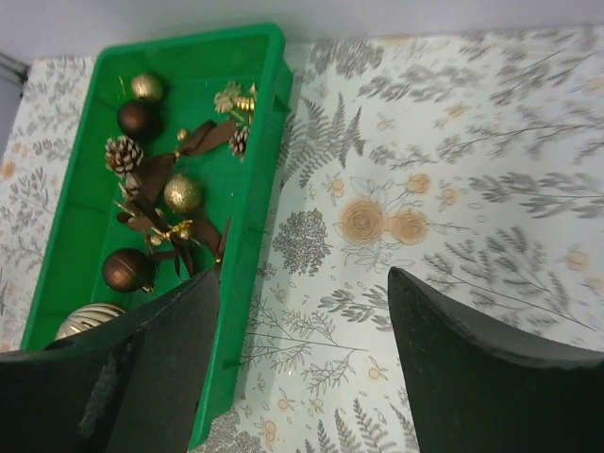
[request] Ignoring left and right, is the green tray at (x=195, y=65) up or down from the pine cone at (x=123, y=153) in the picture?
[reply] up
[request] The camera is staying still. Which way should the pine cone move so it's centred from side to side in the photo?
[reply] right
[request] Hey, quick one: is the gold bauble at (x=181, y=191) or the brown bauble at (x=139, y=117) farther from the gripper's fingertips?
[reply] brown bauble
